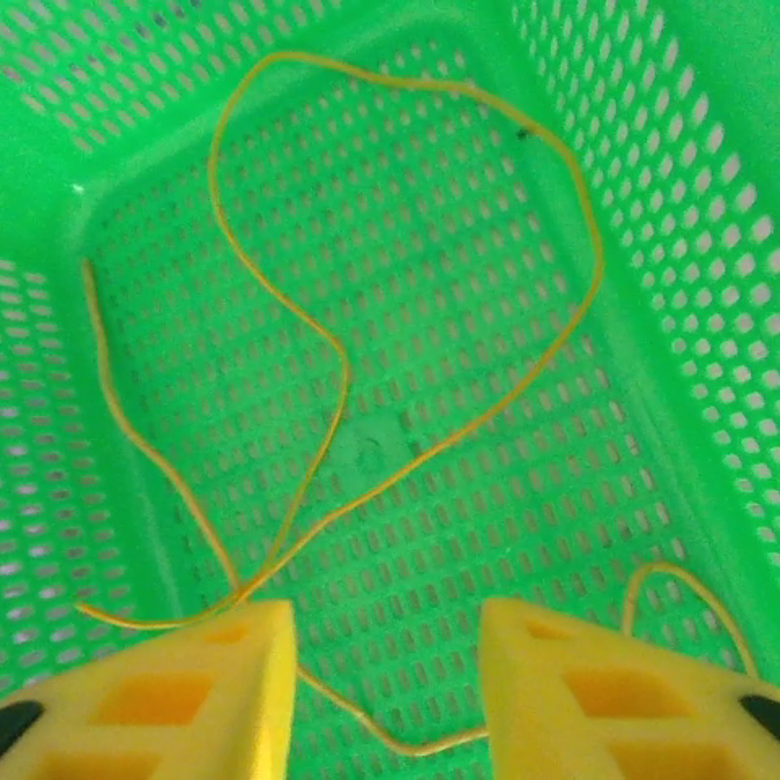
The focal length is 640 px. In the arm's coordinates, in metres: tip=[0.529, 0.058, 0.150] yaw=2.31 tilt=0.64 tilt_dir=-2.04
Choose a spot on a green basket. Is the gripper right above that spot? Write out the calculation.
Green basket: pixel (774, 325)
Spot straight below the gripper: (482, 546)
Gap right in the image ≈ 0.073 m
Gap up in the image ≈ 0.054 m
Image right, in the arm's axes = (cos(yaw), sin(yaw)) = (cos(2.31), sin(2.31)) = (-0.674, 0.739)
Image up, in the arm's axes = (-sin(yaw), cos(yaw)) = (-0.739, -0.674)
Move = gap right · image right + gap up · image up = 0.073 · (-0.674, 0.739) + 0.054 · (-0.739, -0.674) = (-0.089, 0.018) m
Target = tip + move = (0.529, 0.058) + (-0.089, 0.018) = (0.440, 0.076) m
Distance to move = √((-0.089)² + 0.018²) = 0.091 m
Lined up (within 0.02 m)? 0.091 ≥ 0.02, so no
